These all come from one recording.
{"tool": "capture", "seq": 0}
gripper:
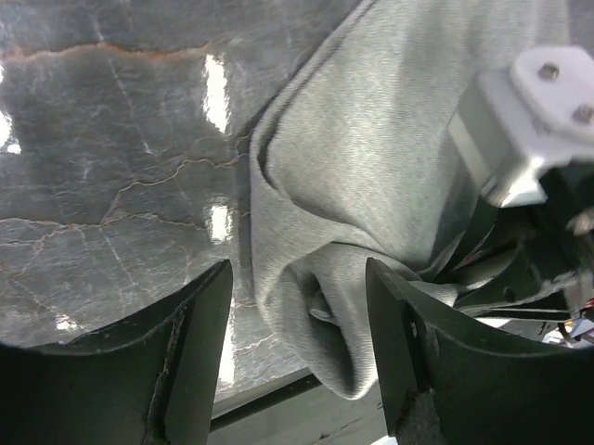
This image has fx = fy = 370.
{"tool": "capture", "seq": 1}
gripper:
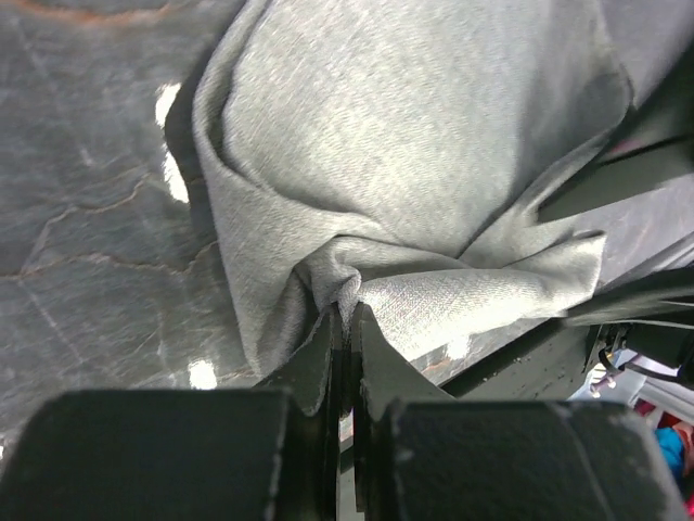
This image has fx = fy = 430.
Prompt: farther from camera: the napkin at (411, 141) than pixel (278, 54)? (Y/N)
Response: Y

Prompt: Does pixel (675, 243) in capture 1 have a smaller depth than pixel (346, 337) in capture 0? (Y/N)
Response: N

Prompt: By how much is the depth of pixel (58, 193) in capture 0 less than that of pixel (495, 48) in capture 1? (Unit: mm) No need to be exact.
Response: 63 millimeters

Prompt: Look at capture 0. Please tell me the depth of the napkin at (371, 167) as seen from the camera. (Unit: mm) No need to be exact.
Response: 184 millimeters

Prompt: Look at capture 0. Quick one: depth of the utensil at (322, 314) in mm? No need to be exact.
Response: 196 millimeters

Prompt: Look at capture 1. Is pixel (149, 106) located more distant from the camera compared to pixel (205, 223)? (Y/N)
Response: N

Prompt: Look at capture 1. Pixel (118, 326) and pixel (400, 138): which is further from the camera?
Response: pixel (400, 138)

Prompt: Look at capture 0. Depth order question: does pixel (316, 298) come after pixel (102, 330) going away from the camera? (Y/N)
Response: Y

